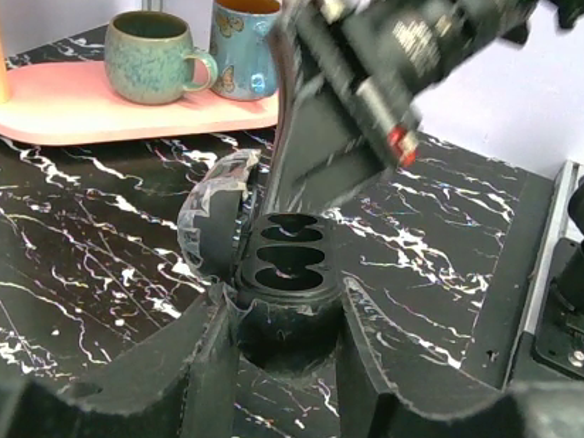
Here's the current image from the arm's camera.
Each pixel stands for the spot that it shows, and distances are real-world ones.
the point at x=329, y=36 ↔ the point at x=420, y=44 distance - 4.9 cm
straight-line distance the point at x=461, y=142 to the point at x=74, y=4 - 63.5 cm
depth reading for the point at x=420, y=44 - 28.7 cm
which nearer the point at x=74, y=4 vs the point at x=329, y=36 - the point at x=329, y=36
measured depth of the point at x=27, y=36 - 80.0 cm
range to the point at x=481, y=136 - 82.2 cm
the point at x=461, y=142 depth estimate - 84.0 cm
